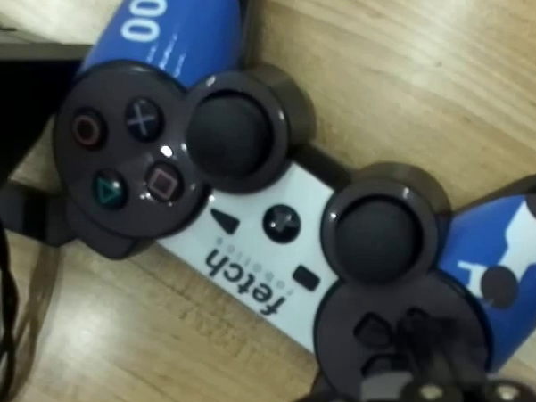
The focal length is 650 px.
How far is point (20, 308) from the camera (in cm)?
24.6
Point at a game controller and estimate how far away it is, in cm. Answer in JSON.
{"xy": [339, 246], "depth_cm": 16.7}
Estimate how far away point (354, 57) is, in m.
0.204
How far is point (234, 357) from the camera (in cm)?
23.5
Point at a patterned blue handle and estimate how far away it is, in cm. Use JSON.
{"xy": [173, 30], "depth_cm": 17.1}
